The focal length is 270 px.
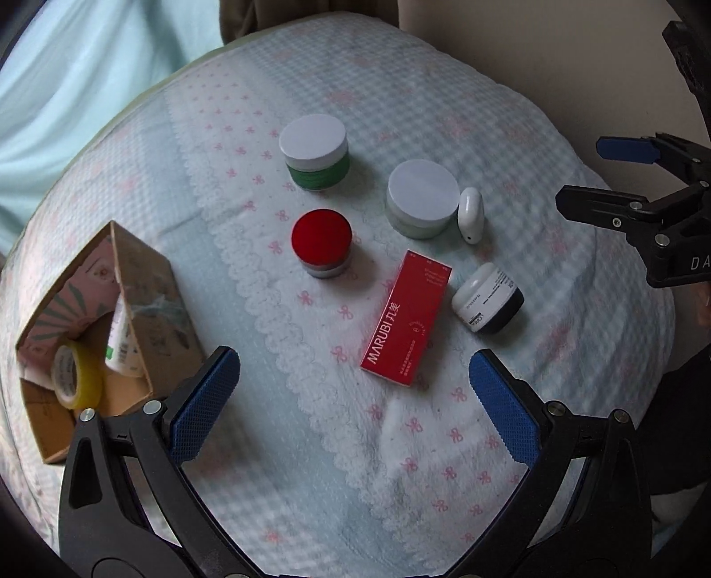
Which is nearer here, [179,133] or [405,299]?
[405,299]

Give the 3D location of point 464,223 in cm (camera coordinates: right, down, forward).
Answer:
(9.5, -4.3, 22.7)

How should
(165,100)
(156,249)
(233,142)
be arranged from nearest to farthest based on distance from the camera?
(156,249), (233,142), (165,100)

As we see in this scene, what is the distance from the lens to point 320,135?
0.803 ft

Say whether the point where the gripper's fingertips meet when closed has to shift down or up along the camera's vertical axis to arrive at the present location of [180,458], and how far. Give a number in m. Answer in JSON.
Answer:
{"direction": "down", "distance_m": 0.021}

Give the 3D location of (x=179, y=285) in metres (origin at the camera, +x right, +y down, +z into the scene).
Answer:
(-0.195, 0.015, 0.258)

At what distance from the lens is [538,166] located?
0.284 meters

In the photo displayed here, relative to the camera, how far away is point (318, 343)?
236 millimetres

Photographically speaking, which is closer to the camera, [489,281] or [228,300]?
[489,281]

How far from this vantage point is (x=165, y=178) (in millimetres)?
299

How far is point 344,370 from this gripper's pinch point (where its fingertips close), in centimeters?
11.0

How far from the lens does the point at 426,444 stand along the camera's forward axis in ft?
0.651

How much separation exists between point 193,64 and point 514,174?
684 mm

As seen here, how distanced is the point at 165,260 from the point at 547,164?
49.6 cm

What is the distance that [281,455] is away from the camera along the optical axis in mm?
201

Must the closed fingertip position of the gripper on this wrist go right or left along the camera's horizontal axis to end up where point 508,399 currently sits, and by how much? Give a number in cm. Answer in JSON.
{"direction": "right", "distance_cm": 5.2}

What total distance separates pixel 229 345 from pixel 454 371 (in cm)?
21.1

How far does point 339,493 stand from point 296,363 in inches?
5.13

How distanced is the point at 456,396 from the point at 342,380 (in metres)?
0.102

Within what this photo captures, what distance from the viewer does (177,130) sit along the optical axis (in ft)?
1.086

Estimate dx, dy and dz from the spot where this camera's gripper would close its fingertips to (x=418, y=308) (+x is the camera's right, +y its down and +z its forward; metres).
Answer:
(0.048, -0.007, 0.077)

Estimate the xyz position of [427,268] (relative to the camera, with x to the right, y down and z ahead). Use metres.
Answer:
(0.058, -0.003, 0.219)

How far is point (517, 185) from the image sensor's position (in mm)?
277

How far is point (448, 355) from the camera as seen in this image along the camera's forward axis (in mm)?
225

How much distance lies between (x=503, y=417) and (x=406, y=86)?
1.363 feet

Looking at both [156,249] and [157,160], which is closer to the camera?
[156,249]

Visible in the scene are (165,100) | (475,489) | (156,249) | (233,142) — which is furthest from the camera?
(165,100)
